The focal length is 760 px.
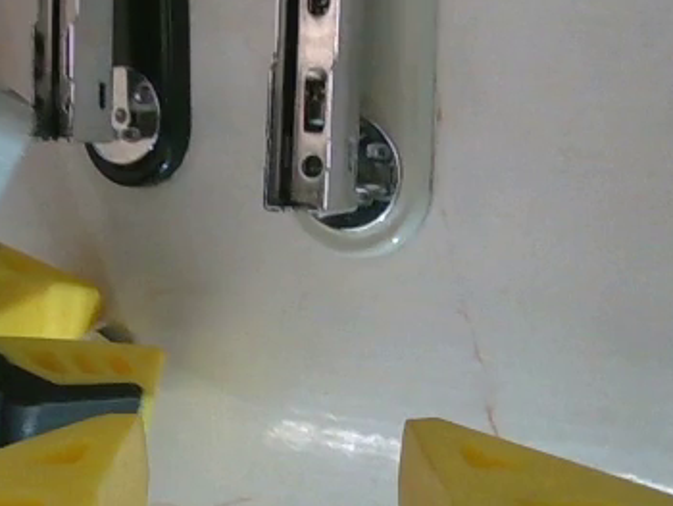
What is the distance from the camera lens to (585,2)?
0.16 m

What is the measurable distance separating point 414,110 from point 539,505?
12.4cm

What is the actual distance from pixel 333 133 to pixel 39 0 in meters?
0.10

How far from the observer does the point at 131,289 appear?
0.23m

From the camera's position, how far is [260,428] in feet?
0.72

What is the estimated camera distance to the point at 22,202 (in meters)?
0.25

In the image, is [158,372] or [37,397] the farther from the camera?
[158,372]

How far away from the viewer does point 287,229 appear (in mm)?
205

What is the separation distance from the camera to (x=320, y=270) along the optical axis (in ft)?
0.66

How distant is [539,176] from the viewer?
174 mm

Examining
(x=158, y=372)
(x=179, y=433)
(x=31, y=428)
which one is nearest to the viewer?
(x=31, y=428)

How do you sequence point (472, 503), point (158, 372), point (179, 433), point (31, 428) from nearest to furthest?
point (472, 503), point (31, 428), point (158, 372), point (179, 433)

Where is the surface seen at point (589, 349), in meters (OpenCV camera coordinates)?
(0.056, 0.021, 0.176)

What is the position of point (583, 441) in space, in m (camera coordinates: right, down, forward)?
(0.055, 0.042, 0.180)

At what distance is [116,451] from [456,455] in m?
0.04

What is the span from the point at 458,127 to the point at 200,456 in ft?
0.41

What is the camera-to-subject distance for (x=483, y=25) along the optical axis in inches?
6.83

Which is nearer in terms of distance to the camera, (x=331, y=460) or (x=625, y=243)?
(x=625, y=243)

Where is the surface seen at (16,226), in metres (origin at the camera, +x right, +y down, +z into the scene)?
(-0.110, -0.009, 0.251)

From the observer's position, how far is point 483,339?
0.19 m

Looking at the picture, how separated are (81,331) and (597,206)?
0.503 ft

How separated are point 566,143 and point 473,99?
23mm
